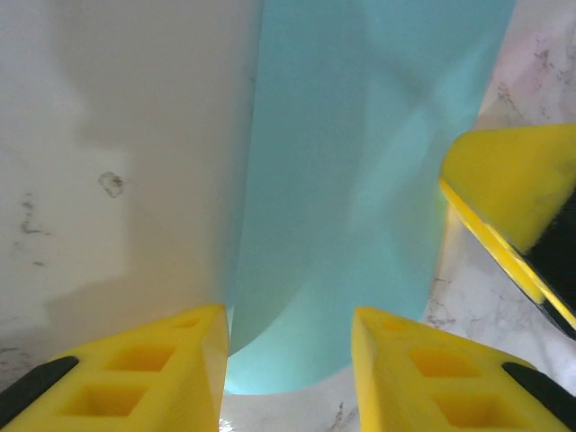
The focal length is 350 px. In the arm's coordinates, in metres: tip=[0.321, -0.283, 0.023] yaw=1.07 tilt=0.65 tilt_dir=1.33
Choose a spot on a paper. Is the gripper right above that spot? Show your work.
Paper: at (360, 180)
Going straight down, the gripper lands at: (267, 303)
Offset right in the picture ≈ 0.035 m
Offset up in the picture ≈ 0.033 m
Picture right, in the arm's axes = (cos(yaw), sin(yaw)) = (cos(1.07), sin(1.07)) = (0.480, 0.877)
Picture up, in the arm's axes = (-sin(yaw), cos(yaw)) = (-0.877, 0.480)
Move = offset right * picture right + offset up * picture up = 0.035 * (0.480, 0.877) + 0.033 * (-0.877, 0.480) = (-0.012, 0.047) m
New position = tip + move = (0.321, -0.283) + (-0.012, 0.047) = (0.309, -0.236) m
Length of the move = sqrt((-0.012)^2 + 0.047^2) = 0.049 m
Lined up (within 0.02 m)? 0.049 >= 0.02, so no
